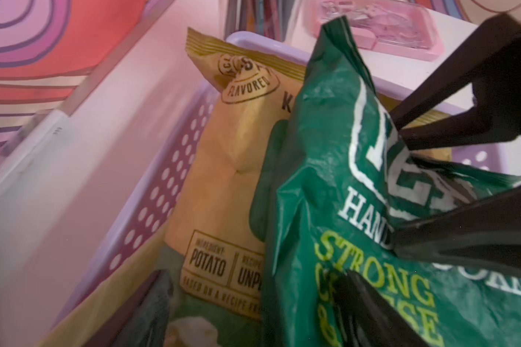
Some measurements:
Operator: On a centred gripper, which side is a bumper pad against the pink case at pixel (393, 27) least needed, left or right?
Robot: left
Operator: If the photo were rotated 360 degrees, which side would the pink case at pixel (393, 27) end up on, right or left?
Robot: right
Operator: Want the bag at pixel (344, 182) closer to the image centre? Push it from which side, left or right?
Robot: right
